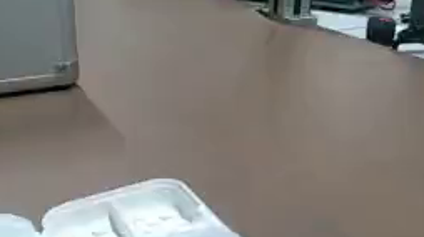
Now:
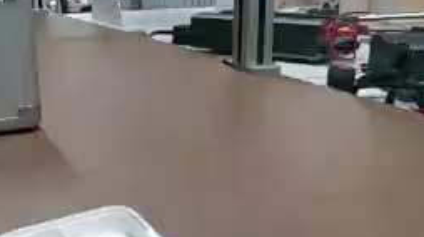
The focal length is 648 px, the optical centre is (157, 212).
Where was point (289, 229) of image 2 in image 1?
[336, 201]
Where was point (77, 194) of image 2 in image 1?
[121, 159]
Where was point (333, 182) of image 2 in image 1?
[377, 150]
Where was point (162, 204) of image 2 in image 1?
[207, 172]
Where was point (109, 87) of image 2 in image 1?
[143, 39]
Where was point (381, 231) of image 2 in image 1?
out of view
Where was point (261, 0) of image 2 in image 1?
out of view
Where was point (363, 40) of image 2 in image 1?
out of view
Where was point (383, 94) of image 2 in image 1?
out of view
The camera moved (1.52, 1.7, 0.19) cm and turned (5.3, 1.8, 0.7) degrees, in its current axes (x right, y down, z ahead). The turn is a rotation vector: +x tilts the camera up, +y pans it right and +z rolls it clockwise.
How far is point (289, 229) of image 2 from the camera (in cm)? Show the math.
In image 1: (336, 201)
Lens distortion: small
Without the rotation = (336, 201) rotated by (-5.3, -1.8, -0.7) degrees = (315, 259)
Parallax in y = 259 - 229 = 30 px
Pixels from centre = 259 - 212 = 47 px
Depth = (focal length * move down - pixels from centre * move ahead) / parallax = (648 * 1.7 - 47 * 0.19) / 30 = (1101.6 - 8.93) / 30 = 1092.67 / 30 = 36.4 cm
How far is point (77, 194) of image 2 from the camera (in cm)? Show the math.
In image 1: (121, 159)
Lens distortion: small
Without the rotation = (121, 159) rotated by (-5.3, -1.8, -0.7) degrees = (100, 220)
Parallax in y = 220 - 194 = 26 px
Pixels from centre = 220 - 212 = 8 px
Depth = (focal length * move down - pixels from centre * move ahead) / parallax = (648 * 1.7 - 8 * 0.19) / 26 = (1101.6 - 1.52) / 26 = 1100.08 / 26 = 42.3 cm
